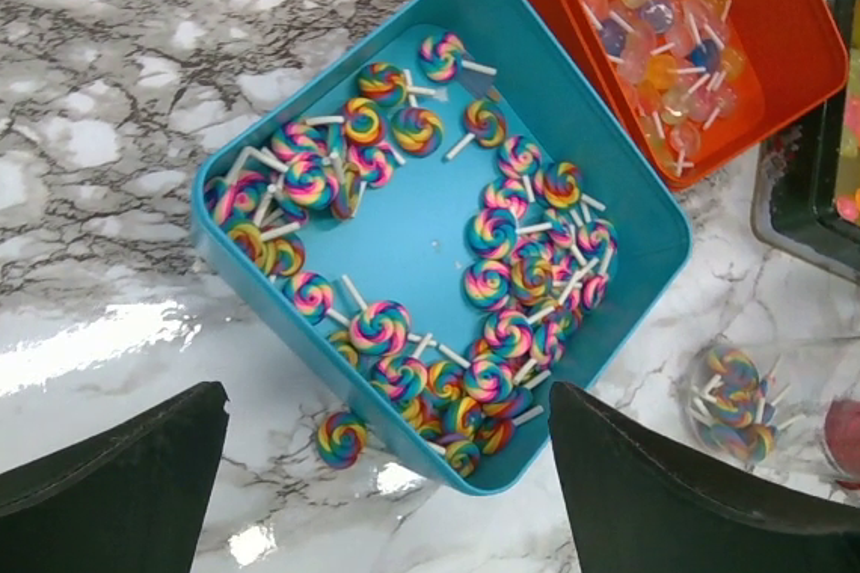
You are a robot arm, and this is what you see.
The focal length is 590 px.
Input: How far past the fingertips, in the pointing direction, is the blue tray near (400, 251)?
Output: approx. 0.140m
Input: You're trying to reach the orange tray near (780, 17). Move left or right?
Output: right
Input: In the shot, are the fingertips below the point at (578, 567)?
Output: no
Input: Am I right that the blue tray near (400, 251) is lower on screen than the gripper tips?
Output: no
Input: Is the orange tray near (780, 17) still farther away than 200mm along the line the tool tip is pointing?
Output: yes
